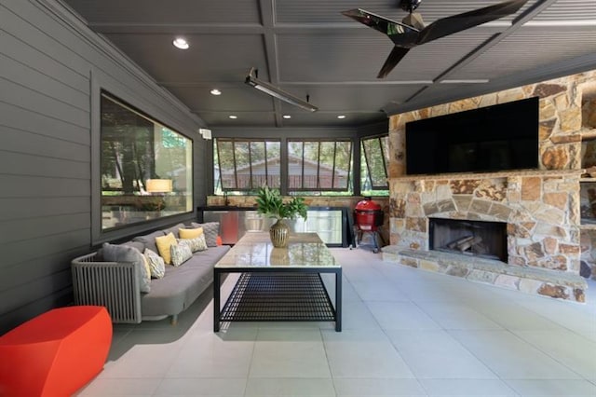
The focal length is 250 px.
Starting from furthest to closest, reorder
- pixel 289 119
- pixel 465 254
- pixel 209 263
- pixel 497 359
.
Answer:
pixel 289 119, pixel 465 254, pixel 209 263, pixel 497 359

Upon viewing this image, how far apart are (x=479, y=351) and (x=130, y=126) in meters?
4.49

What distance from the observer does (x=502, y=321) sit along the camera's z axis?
2578 mm

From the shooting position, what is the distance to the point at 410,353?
2.07 metres

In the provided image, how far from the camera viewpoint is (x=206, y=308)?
2846mm

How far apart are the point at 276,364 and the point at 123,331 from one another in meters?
1.56

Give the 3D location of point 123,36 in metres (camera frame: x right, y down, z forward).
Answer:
(-1.75, -1.62, 2.54)

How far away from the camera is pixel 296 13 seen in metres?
2.22

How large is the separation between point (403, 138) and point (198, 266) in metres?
4.13

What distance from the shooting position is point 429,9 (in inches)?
86.0

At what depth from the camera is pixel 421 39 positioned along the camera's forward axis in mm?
2066

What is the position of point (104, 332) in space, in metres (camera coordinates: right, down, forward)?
(-1.40, 0.97, 1.84)

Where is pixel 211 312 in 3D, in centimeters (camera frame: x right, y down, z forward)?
(-94, 124, 276)

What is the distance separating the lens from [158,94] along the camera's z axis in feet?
12.7

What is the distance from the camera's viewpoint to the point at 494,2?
2.13 meters

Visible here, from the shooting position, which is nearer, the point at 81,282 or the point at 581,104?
the point at 81,282

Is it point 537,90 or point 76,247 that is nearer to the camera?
point 76,247

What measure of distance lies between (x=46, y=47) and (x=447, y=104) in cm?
507

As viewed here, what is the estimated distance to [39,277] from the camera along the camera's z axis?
208cm

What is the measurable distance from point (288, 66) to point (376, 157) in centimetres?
359

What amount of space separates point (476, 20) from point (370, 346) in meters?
2.67

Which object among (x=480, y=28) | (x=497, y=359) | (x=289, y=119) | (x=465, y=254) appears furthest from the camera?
(x=289, y=119)
